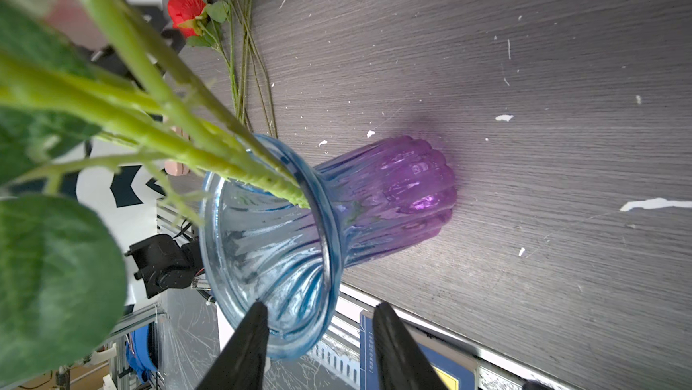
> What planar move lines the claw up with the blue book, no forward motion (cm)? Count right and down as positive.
(12.7, 20.6)
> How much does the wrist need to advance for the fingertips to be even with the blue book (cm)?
9.5
